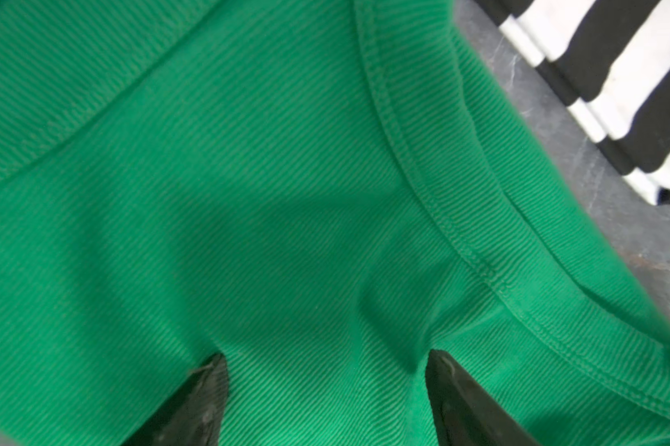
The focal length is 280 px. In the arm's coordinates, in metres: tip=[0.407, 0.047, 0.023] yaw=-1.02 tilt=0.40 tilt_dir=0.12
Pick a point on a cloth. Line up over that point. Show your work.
Cloth: at (250, 171)
Spot straight below the gripper: (328, 376)
Error right in the image ≈ -0.023 m
Error up in the image ≈ 0.066 m
Image right, in the arm's axes = (cos(yaw), sin(yaw)) = (cos(-1.02), sin(-1.02)) = (0.523, -0.852)
Image up, in the arm's axes = (-sin(yaw), cos(yaw)) = (0.852, 0.523)
Move = error right × image right + error up × image up = -0.023 × (0.523, -0.852) + 0.066 × (0.852, 0.523) = (0.044, 0.054) m
New position = tip + move = (0.407, 0.047) + (0.044, 0.054) = (0.451, 0.101) m
Distance to move = √(0.044² + 0.054²) = 0.070 m
Lined up already (within 0.02 m)? 0.070 ≥ 0.02, so no
